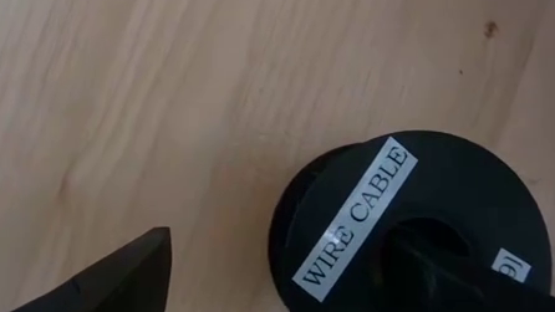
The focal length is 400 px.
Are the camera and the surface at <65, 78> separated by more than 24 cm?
no

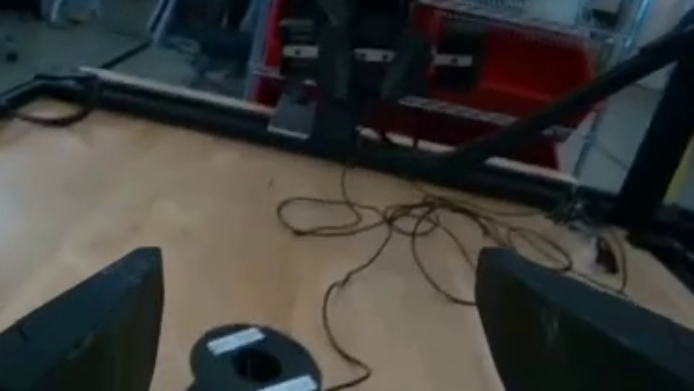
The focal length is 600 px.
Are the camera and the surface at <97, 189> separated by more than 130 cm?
no

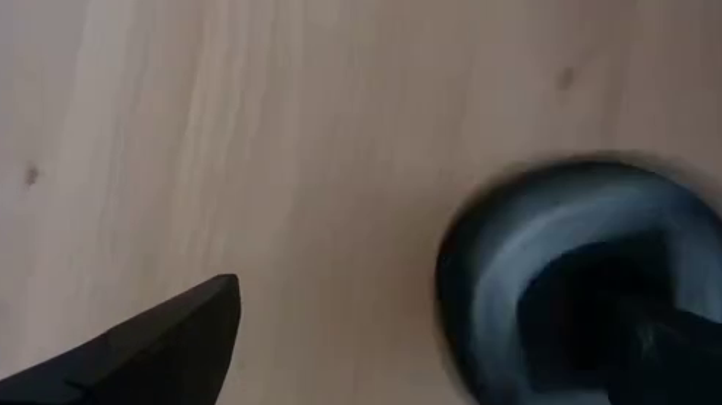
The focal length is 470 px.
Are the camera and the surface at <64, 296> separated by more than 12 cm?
yes

